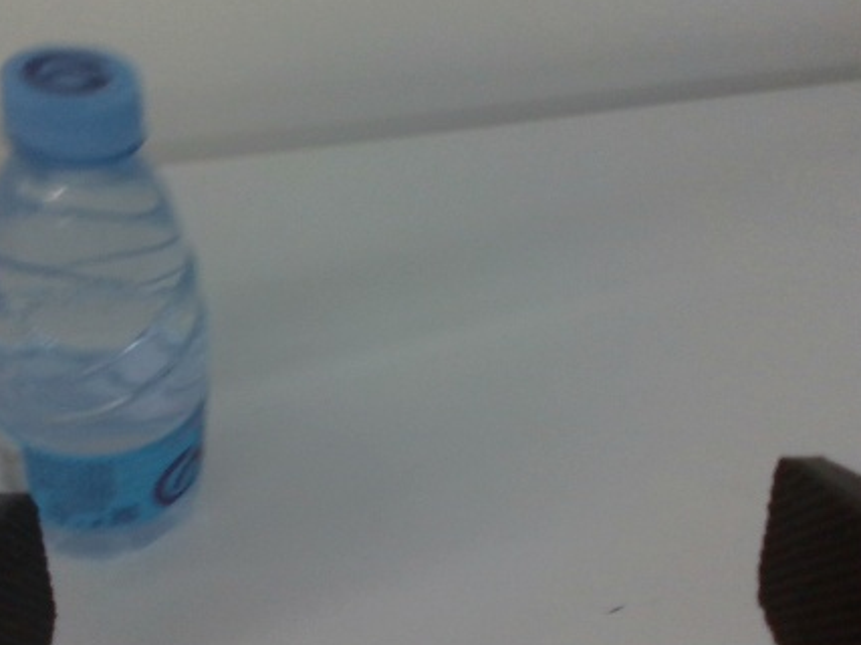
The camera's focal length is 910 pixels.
Zoomed in at the top of this image and scrolling down, which of the bottle at 87,309 or the blue cap at 69,85 comes into view first?
(a) the bottle
(b) the blue cap
b
For the blue cap at 69,85 to be kept by the crop, which half of the frame should be trimmed off, left or right?
(a) right
(b) left
a
The blue cap at 69,85 never gets reached by a sideways scan starting at the image centre if the scan goes which way, right or left?
(a) left
(b) right
b
